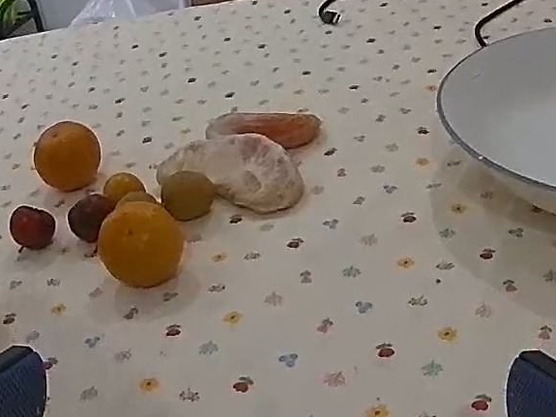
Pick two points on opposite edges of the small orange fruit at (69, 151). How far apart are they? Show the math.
True span ≈ 4.0 cm
Endpoints: (52, 186), (82, 125)
Span in the image = √((82 - 52)² + (186 - 125)²) = 68 px
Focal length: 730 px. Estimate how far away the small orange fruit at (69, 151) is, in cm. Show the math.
Depth = focal length · true span / span in the image = 730 · 4.0 / 68 = 42.9 cm
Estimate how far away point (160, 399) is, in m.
0.268
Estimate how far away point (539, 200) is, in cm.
30.3
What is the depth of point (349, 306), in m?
0.302
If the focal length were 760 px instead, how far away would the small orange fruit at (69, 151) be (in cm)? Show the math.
Depth = focal length · true span / span in the image = 760 · 4.0 / 68 = 44.7 cm
